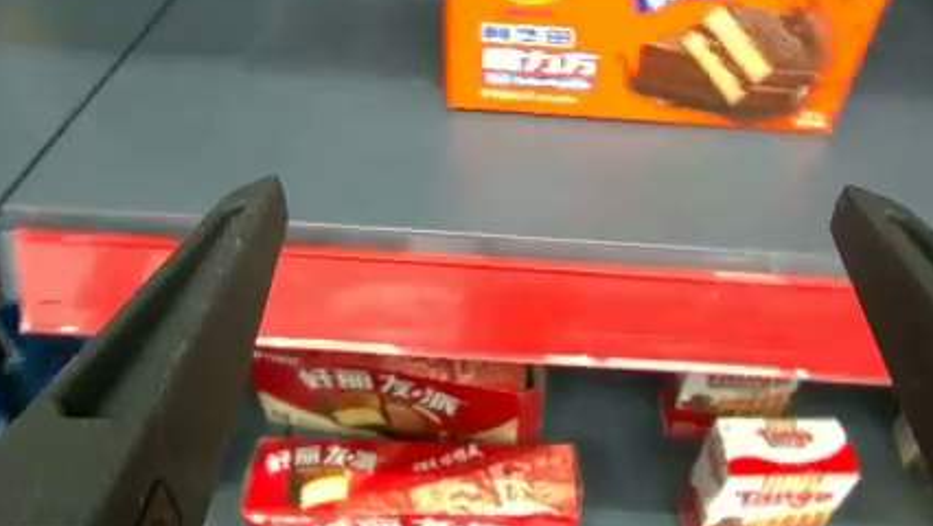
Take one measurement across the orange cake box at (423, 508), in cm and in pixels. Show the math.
Actual size ≈ 23.7 cm
Edge pixels: (242, 508), (579, 508)
Size in pixels = 579 - 242 = 337 px
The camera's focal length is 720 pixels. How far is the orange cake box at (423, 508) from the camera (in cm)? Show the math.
Distance from the camera = focal length * actual size / size in pixels = 720 * 23.7 / 337 = 50.6 cm
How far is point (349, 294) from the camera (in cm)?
27.2
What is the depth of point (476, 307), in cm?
27.3
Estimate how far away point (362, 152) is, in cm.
30.7
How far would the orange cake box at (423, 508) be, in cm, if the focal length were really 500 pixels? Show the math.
Distance from the camera = focal length * actual size / size in pixels = 500 * 23.7 / 337 = 35.2 cm
